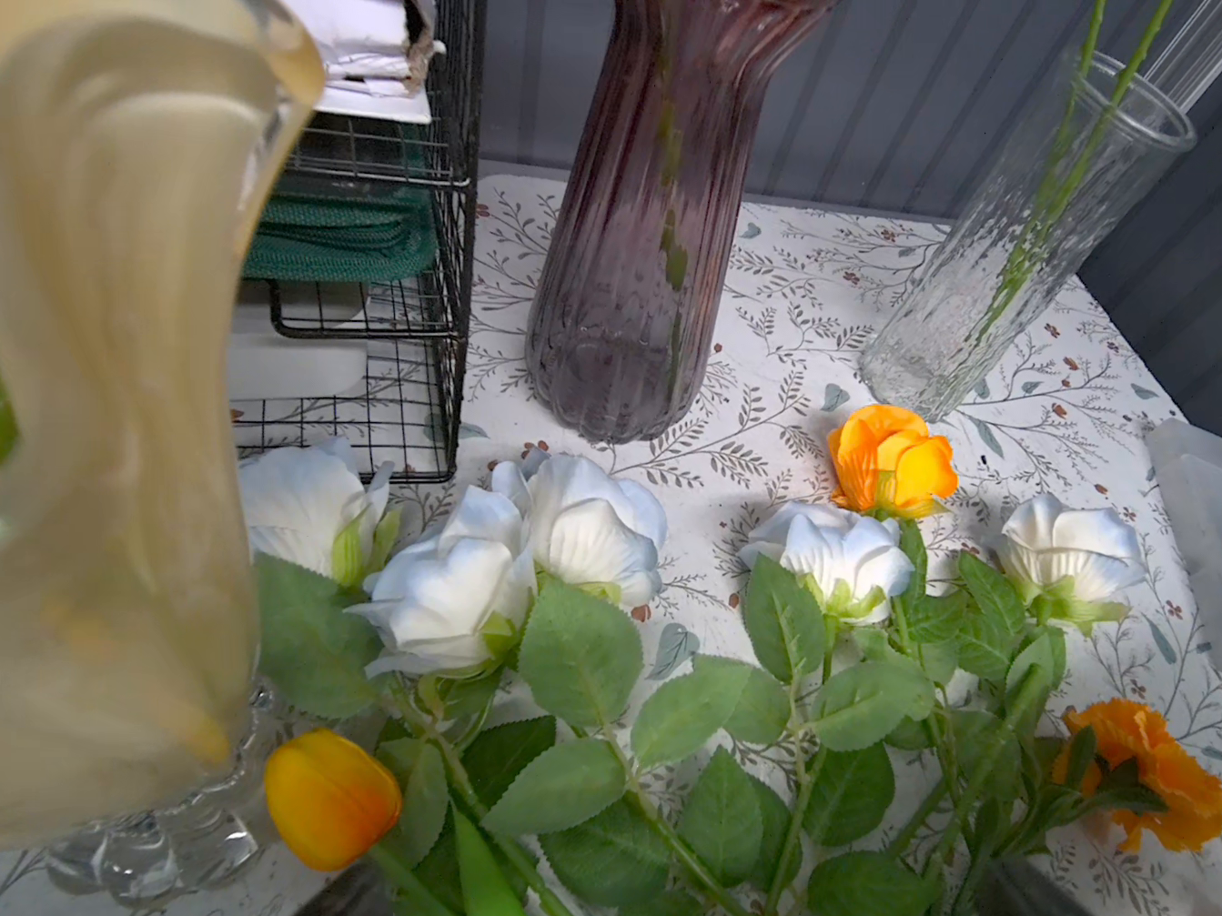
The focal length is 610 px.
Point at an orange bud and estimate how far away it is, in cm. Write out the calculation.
Location: (331, 786)
Opposite edges: (277, 748), (373, 844)
Apparent size = sqrt((373 - 277)^2 + (844 - 748)^2) = 136 px
Actual size ≈ 4.3 cm
Distance from the camera = focal length * actual size / apparent size = 610 * 4.3 / 136 = 19.3 cm
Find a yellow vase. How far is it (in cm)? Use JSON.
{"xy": [83, 153], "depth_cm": 5.7}
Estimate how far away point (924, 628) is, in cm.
34.5
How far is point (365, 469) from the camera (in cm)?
29.6
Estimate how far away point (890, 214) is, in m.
0.60
